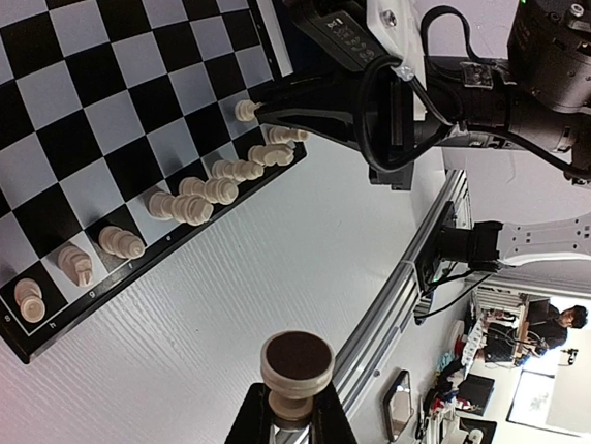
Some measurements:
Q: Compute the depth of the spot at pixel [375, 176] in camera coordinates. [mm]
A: It's roughly 222 millimetres from the lens.
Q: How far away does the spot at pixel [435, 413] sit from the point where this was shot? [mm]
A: Approximately 742 millimetres.
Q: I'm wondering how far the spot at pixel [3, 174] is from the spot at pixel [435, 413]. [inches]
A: My estimate is 36.6 inches.
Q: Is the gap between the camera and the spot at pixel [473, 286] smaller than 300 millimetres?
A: No
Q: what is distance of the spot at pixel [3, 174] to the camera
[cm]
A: Its depth is about 14.0 centimetres.
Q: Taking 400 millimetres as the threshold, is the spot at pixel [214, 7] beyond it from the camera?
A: No
